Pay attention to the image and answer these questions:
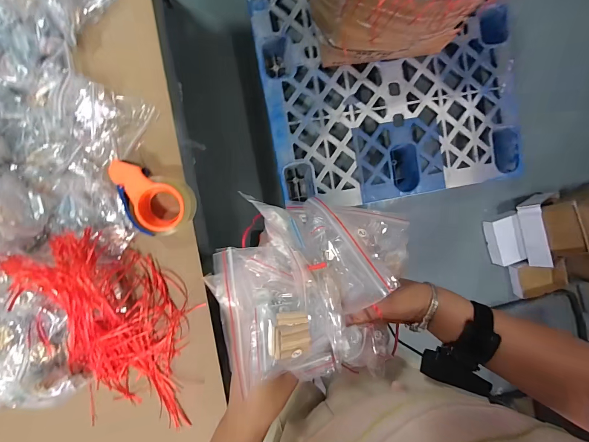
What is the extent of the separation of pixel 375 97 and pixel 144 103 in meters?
0.879

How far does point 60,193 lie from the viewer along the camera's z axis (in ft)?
1.738

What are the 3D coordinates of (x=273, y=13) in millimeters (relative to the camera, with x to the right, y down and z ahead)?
(-74, -741, 1084)

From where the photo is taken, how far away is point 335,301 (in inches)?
11.67

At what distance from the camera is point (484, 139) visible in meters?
1.196

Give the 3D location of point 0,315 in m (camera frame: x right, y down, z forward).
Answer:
(-0.445, 0.144, 0.461)

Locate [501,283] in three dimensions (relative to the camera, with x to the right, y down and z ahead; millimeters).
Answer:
(949, 289, 1392)

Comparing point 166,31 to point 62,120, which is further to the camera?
point 166,31

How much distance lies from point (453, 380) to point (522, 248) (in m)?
1.263

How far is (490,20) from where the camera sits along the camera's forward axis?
113.5cm

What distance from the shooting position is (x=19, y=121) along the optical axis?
0.498 meters

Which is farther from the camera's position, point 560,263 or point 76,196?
point 560,263

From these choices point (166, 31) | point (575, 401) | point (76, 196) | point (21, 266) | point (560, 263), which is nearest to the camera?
point (575, 401)

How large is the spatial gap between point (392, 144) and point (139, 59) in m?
0.946

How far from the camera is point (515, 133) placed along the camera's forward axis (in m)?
1.178

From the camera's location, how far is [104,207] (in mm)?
544

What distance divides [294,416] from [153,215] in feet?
1.399

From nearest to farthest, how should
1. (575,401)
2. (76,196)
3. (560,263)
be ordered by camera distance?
(575,401), (76,196), (560,263)

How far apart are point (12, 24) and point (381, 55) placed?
37.79 inches

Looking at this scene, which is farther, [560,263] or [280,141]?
[560,263]

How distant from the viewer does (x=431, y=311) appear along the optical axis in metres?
0.344

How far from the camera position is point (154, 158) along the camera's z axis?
563mm

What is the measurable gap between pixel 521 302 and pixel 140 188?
5.398ft
